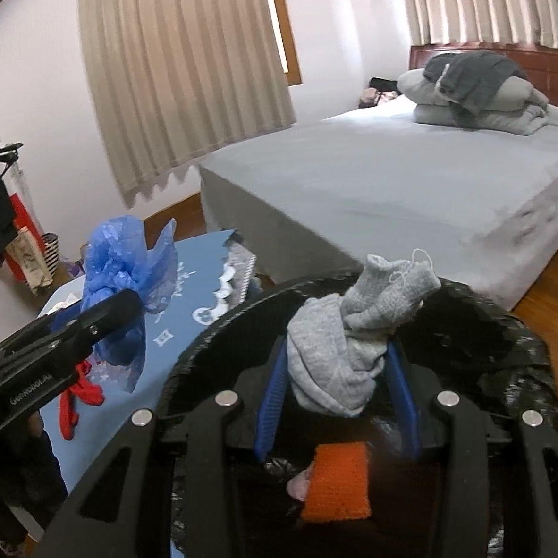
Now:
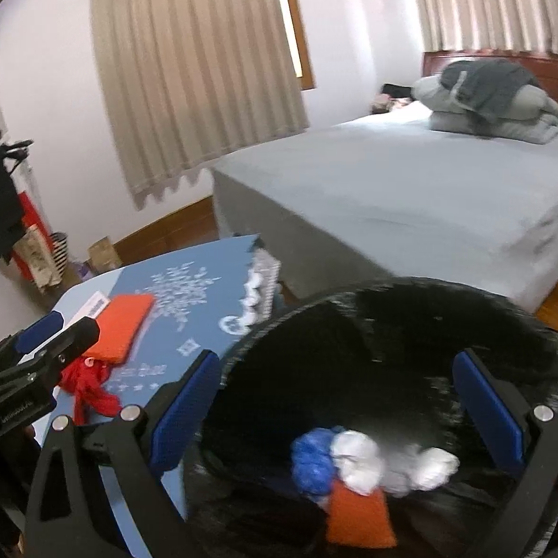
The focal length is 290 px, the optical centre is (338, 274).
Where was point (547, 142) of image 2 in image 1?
[532, 133]
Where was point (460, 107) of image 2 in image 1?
[443, 99]
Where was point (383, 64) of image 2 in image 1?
[370, 58]
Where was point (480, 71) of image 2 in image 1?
[464, 63]
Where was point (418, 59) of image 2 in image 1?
[405, 53]
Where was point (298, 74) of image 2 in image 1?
[284, 70]
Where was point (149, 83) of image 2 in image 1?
[137, 82]
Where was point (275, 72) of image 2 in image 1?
[262, 68]
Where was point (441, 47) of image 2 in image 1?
[428, 41]
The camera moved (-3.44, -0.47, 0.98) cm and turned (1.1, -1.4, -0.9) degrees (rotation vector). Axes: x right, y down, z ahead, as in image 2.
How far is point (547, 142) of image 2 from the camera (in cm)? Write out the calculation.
In image 1: (532, 133)
Lens distortion: too large to triangulate
Depth by eye ~ 97.5 cm
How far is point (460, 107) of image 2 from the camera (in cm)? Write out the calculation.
In image 1: (443, 99)
Lens distortion: too large to triangulate
Depth by eye ~ 115.3 cm
